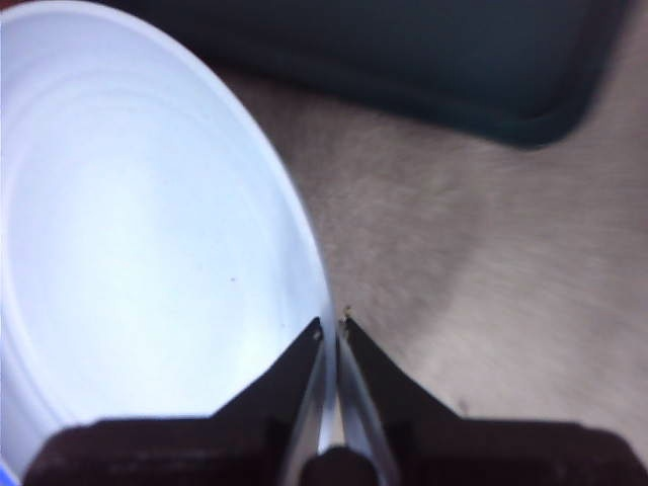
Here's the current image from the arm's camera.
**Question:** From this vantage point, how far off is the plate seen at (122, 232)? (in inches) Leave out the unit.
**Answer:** 7.0

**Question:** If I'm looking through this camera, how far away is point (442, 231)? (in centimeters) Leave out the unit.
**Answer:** 20.8

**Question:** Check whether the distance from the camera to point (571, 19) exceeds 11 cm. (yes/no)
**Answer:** Yes

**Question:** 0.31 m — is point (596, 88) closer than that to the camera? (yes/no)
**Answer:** Yes

